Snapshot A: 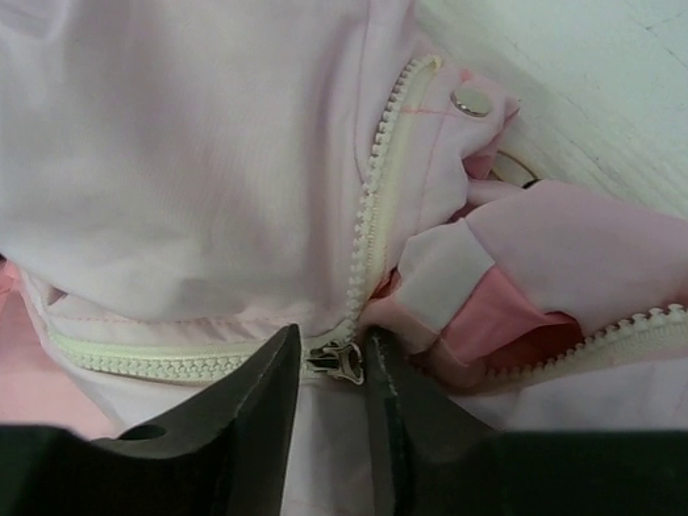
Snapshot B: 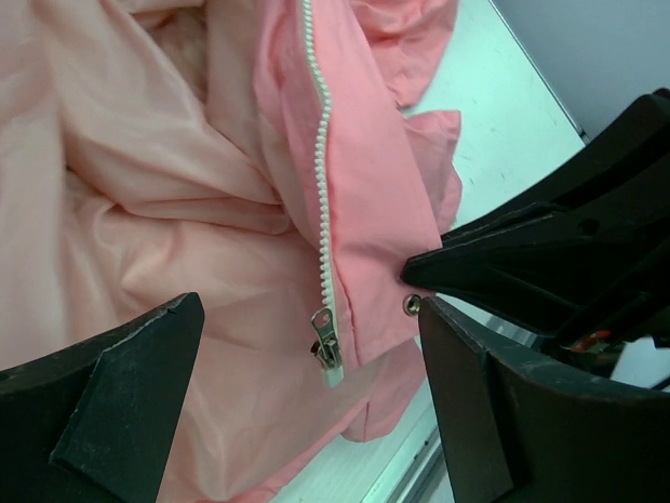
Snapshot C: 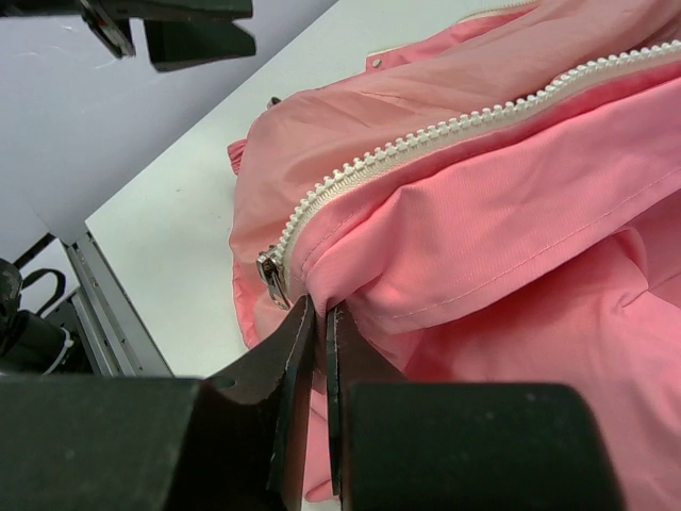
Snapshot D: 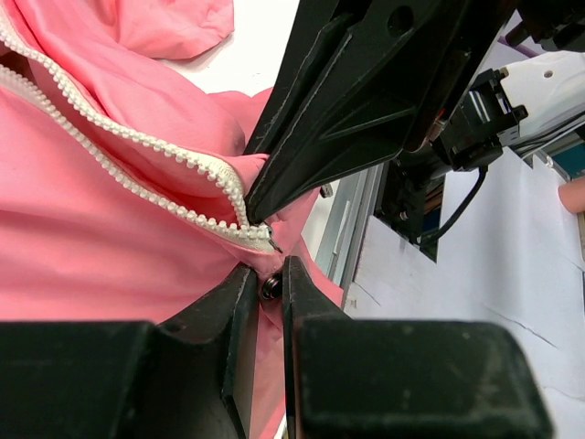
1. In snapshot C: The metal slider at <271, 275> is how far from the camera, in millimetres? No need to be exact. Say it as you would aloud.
One hundred fifty-two millimetres.
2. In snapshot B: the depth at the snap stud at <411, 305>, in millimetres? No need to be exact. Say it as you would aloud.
Two hundred twelve millimetres.
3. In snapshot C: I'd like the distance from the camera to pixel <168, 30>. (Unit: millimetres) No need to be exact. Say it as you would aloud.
Two hundred ninety-five millimetres.
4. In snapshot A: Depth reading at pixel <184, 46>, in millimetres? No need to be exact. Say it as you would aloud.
One hundred twenty-eight millimetres.
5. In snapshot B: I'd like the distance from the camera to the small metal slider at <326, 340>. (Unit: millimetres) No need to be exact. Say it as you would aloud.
One hundred eighty-seven millimetres.
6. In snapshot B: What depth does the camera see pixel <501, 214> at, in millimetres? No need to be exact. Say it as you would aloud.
One hundred ninety-four millimetres.
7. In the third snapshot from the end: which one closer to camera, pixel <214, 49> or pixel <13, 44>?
Pixel <13, 44>.
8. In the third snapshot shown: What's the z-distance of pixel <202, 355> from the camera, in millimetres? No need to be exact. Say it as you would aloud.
Three hundred sixty-seven millimetres.
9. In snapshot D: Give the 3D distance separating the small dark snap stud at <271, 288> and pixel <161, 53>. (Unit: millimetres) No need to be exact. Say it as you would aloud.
Two hundred ninety-five millimetres.
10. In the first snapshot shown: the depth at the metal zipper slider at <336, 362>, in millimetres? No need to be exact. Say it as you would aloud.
One hundred forty-three millimetres.
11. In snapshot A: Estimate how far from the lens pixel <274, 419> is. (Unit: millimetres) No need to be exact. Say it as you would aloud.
One hundred thirteen millimetres.
